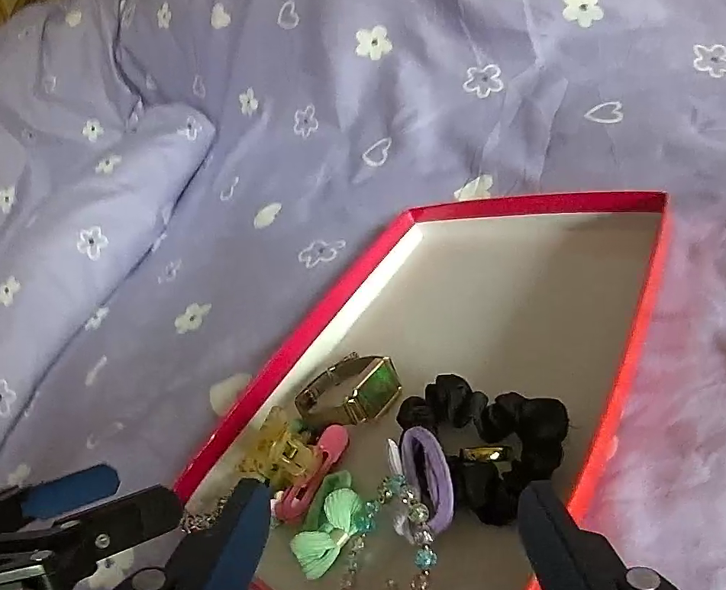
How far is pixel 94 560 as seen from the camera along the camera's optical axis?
121 mm

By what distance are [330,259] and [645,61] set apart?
364 mm

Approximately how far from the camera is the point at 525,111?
16.49 inches

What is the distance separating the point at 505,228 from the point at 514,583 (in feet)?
0.81

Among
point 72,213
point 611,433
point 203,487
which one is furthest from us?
point 72,213

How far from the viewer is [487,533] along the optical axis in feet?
0.53

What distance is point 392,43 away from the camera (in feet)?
1.62

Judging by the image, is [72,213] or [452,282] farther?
[72,213]

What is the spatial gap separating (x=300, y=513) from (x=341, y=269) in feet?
0.71

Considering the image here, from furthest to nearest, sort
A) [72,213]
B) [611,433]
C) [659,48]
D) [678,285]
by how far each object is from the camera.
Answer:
[72,213] → [659,48] → [678,285] → [611,433]

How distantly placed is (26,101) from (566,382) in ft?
3.16

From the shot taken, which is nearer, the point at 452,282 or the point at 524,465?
the point at 524,465

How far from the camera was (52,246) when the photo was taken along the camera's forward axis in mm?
550

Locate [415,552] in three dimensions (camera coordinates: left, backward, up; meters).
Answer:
(-0.021, -0.169, -0.104)

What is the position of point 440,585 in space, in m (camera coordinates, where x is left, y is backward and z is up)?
(-0.029, -0.153, -0.110)

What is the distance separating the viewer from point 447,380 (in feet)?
0.68

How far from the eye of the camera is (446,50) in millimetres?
467

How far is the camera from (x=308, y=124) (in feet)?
1.91

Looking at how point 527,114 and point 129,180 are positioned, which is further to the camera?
point 129,180

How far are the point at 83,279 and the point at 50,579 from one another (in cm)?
57.0

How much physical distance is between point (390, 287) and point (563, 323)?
14.5cm

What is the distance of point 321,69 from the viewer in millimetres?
545

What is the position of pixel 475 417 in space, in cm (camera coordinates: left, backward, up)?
(-4.8, -19.3, -5.2)
